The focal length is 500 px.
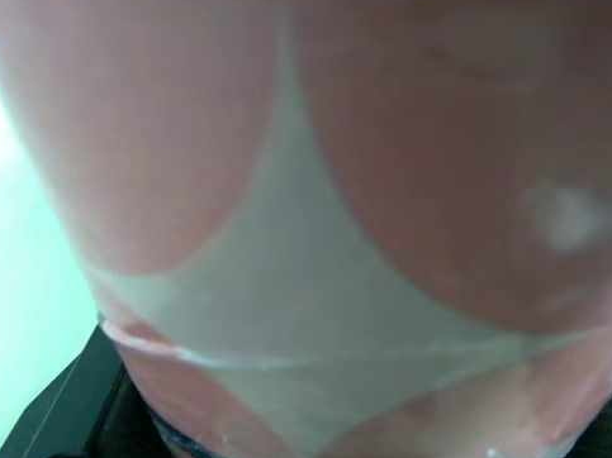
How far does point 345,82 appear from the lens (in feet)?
0.158

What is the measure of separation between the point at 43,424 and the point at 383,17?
6.0cm

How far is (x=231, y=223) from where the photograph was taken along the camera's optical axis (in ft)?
0.184

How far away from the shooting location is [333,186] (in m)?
0.052

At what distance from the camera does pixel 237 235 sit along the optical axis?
0.056 m

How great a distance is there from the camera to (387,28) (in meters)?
0.046

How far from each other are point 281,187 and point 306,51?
1.4 cm

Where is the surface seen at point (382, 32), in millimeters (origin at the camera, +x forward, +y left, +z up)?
(47, -7, 18)

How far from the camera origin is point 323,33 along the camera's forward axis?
0.047 meters

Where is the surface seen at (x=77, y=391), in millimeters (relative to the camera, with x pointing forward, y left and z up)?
(62, 29, -21)

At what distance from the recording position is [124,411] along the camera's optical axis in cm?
6.1

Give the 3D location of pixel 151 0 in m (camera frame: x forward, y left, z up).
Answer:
(0.050, 0.015, 0.023)

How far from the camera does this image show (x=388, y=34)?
47 mm

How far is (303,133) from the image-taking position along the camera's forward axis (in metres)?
0.051
